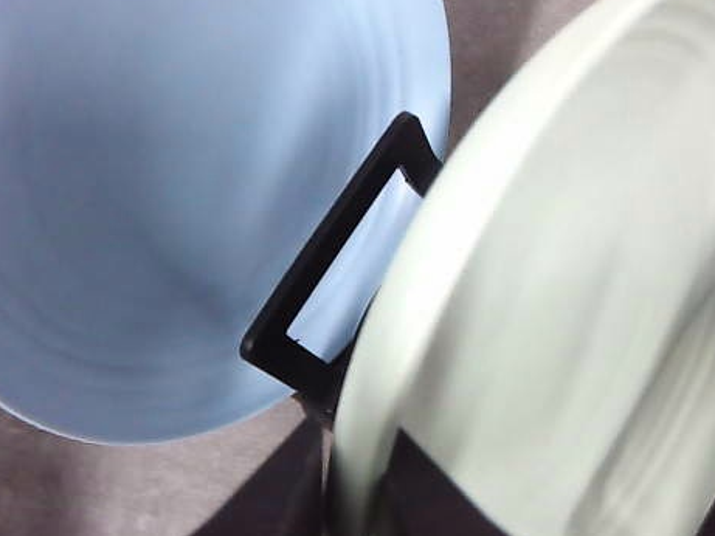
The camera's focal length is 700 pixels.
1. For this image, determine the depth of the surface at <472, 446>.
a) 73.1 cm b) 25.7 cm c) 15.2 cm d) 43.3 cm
c) 15.2 cm
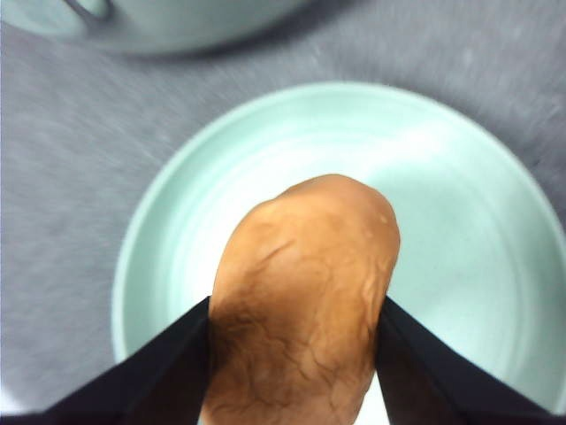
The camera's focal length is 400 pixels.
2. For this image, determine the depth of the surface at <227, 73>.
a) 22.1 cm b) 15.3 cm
a) 22.1 cm
